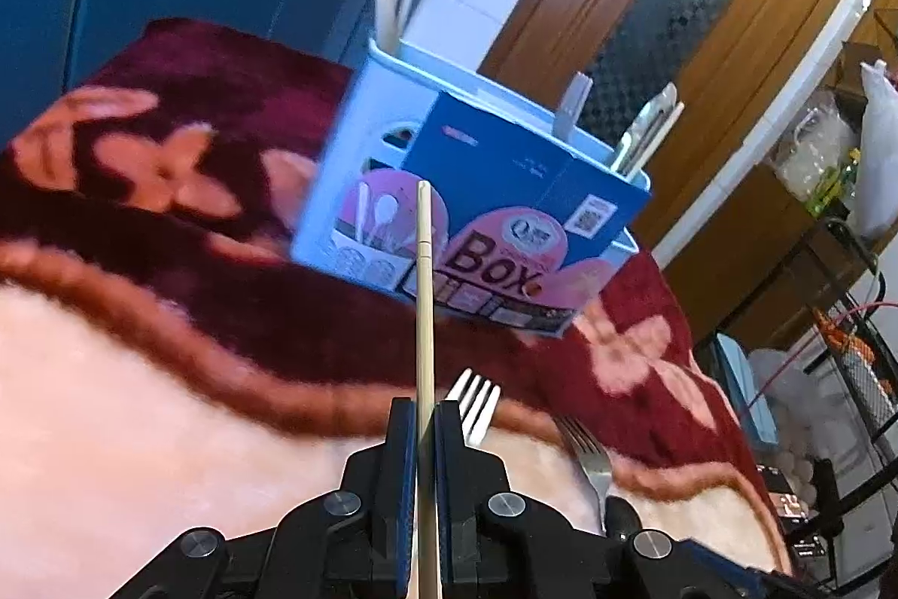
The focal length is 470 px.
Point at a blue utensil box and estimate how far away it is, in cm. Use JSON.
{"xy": [529, 212], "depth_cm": 21.4}
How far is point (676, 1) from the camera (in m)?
1.093
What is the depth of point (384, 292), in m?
0.247
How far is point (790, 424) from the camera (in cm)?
50.3
